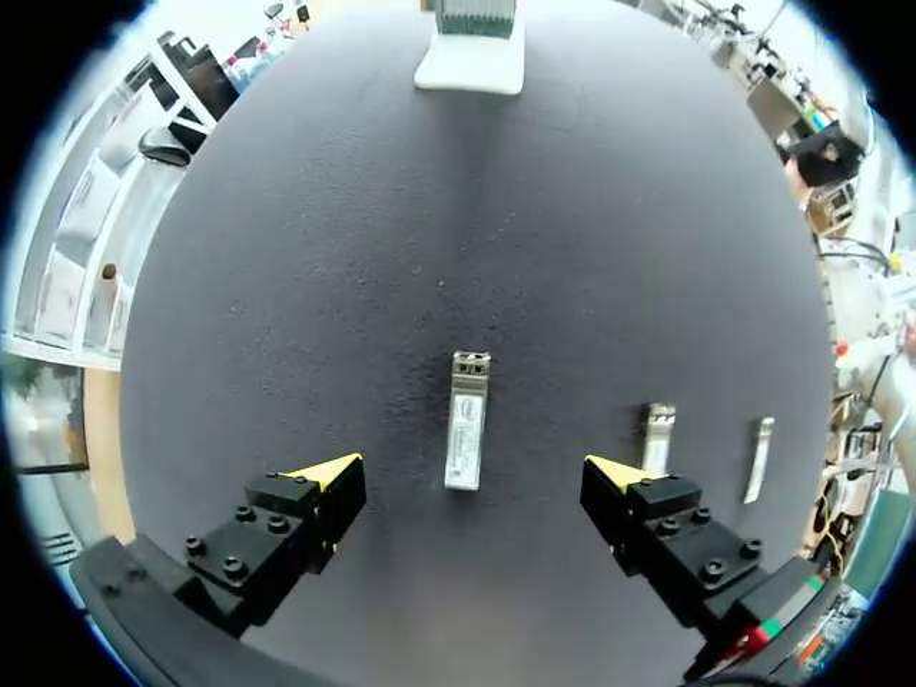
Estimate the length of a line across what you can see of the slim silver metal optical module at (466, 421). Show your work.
True size ≈ 5.8 cm
Edge pixels: (461, 488), (472, 352)
Size in pixels = √((472 − 461)² + (488 − 352)²) = 136 px
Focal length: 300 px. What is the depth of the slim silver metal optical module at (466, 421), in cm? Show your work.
Distance from the camera = focal length × true size ÷ size in pixels = 300 × 5.8 ÷ 136 = 12.8 cm
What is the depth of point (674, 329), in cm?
13.5
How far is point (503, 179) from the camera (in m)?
0.145
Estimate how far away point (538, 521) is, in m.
0.118
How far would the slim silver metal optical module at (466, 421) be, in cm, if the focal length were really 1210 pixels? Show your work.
Distance from the camera = focal length × true size ÷ size in pixels = 1210 × 5.8 ÷ 136 = 51.6 cm
